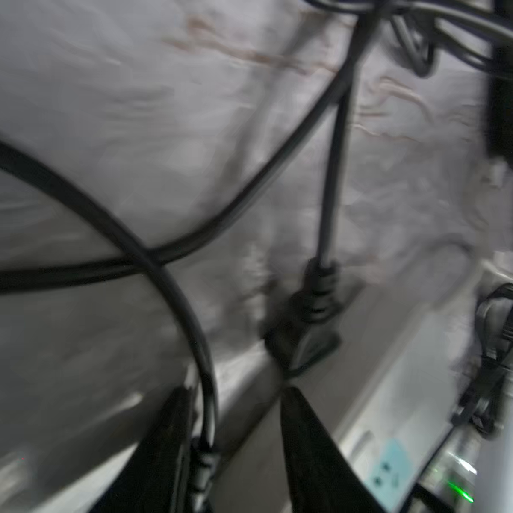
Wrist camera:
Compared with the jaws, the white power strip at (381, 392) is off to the right.
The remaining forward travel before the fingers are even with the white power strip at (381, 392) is 0.9cm.
